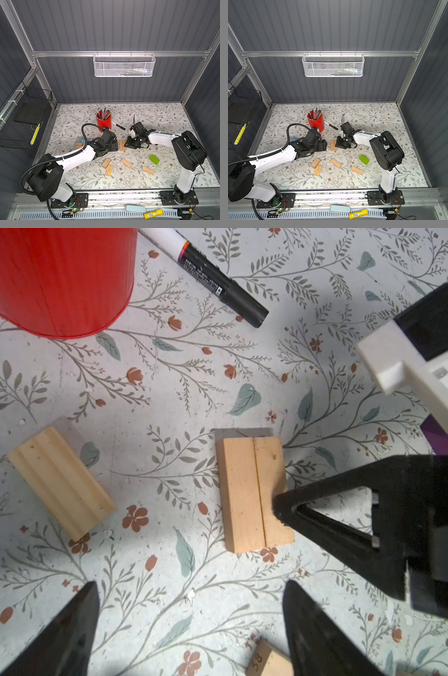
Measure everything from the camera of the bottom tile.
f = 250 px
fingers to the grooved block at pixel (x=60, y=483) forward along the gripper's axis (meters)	0.062
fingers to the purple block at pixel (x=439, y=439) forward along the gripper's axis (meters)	0.172
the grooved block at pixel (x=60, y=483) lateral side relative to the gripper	left
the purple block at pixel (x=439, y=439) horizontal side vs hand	right
